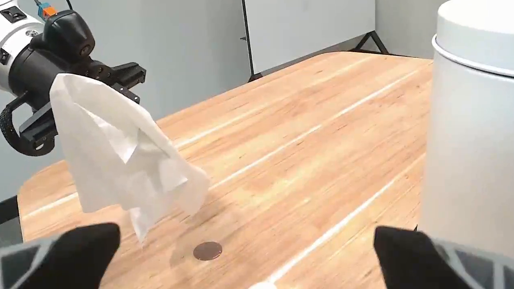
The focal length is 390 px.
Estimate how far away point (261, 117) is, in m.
0.808
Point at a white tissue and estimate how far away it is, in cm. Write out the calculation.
Location: (122, 160)
Endpoints: (77, 190), (152, 119)
Size in the image = √((152 − 77)² + (190 − 119)²) = 103 px
True size ≈ 8.0 cm
Distance = focal length × true size ÷ size in the image = 390 × 8.0 ÷ 103 = 30.3 cm
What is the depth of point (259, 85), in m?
0.989
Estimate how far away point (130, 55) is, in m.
2.073
